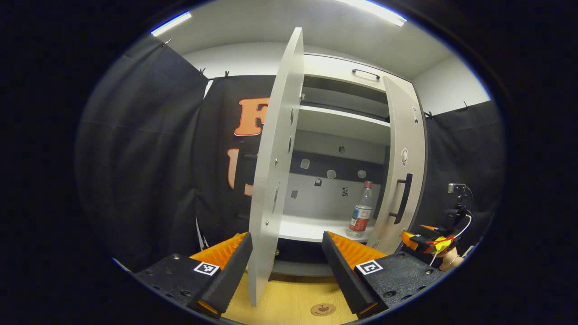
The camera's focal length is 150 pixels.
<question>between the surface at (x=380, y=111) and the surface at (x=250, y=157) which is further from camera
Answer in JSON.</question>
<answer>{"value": "surface at (x=250, y=157)"}</answer>
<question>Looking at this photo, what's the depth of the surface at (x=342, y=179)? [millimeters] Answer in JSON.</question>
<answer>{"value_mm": 665}</answer>
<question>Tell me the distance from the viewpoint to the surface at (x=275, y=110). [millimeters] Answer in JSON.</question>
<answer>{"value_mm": 157}</answer>
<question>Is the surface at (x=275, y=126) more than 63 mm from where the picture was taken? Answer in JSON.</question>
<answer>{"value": true}</answer>
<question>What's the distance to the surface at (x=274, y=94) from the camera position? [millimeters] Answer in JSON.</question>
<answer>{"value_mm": 159}</answer>
